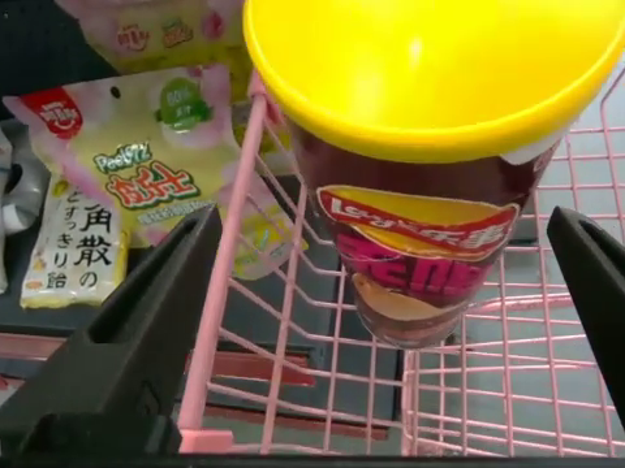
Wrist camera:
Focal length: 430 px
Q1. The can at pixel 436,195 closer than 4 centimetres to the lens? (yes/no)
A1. no

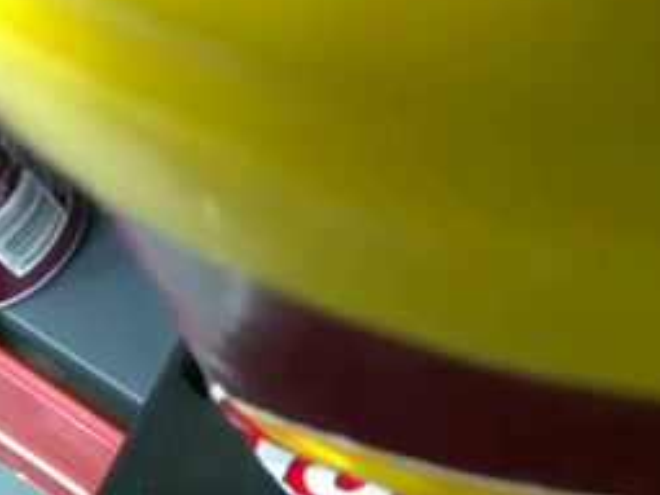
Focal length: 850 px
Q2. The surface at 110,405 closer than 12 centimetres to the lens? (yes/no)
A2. no

